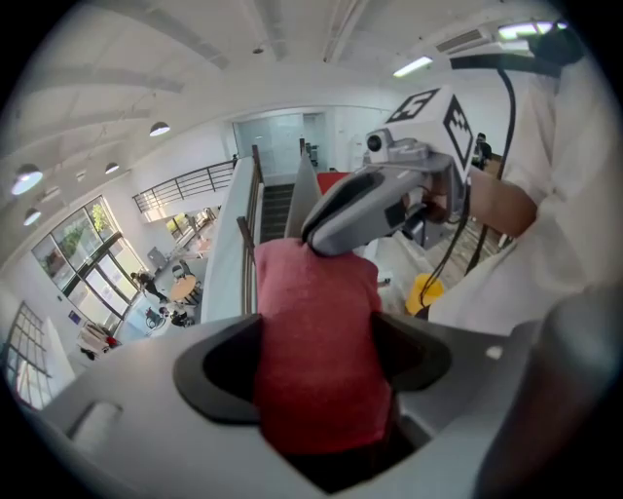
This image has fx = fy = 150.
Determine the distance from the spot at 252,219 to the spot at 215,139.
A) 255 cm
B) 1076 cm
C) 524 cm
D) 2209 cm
A
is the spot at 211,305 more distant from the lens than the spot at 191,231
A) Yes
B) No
B
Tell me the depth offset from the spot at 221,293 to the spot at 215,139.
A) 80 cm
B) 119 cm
B
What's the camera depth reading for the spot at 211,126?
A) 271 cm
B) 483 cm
A
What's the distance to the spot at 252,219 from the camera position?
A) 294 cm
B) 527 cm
A
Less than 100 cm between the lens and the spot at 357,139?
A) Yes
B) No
B
